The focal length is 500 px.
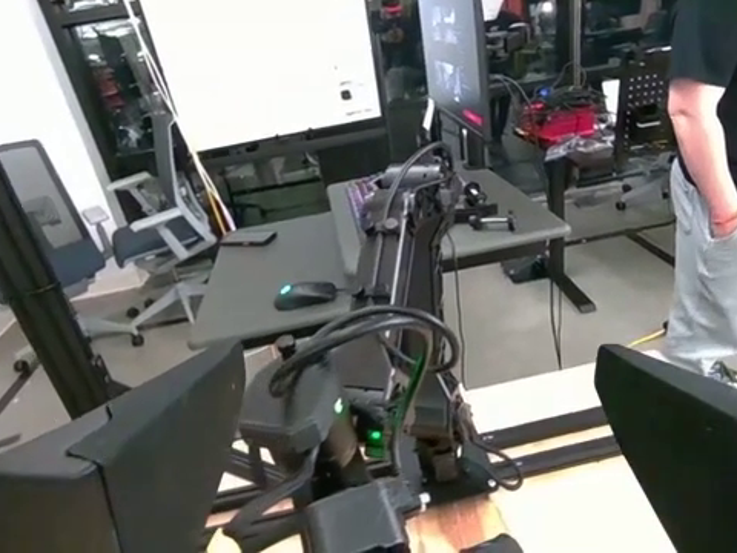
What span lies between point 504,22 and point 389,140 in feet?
3.923

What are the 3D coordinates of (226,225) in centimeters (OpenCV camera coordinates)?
(-81.7, -29.7, 289.7)

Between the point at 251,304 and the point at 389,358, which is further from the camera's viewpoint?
the point at 251,304

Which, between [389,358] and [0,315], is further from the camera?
[0,315]

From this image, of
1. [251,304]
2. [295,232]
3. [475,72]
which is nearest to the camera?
[475,72]

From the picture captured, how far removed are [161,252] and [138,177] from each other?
0.742 m

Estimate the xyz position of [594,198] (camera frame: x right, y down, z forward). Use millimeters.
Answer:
(1661, -568, 3574)

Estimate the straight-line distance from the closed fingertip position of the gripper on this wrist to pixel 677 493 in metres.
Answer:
0.050

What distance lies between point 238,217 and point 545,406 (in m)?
2.902

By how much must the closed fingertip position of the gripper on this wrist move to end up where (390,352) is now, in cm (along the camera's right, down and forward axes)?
(0.3, 4.1, 27.9)

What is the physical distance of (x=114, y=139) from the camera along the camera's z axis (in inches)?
127.00

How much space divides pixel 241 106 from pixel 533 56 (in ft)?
6.793

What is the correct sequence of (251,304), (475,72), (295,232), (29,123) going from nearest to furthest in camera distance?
(475,72)
(251,304)
(295,232)
(29,123)

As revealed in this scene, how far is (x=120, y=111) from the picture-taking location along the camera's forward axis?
3.174 m

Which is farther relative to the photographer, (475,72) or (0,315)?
(0,315)

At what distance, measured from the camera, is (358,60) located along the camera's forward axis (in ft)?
9.866

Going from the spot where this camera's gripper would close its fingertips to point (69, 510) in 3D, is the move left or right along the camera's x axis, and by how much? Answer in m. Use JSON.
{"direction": "left", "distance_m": 0.047}

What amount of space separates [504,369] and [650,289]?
99.2 cm

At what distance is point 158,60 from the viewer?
2.856 m

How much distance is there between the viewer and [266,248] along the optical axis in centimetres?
135.6

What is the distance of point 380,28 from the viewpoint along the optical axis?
305.0cm

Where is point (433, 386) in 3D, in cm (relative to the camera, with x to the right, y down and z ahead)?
(7.4, 12.4, 56.0)

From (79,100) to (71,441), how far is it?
3.591 m

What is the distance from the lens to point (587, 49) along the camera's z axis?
11.352 ft

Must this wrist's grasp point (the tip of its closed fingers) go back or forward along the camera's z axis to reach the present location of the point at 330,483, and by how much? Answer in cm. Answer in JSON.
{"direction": "forward", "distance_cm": 20.7}

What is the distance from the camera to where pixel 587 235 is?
3.112 m

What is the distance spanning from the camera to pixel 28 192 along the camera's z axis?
2729mm
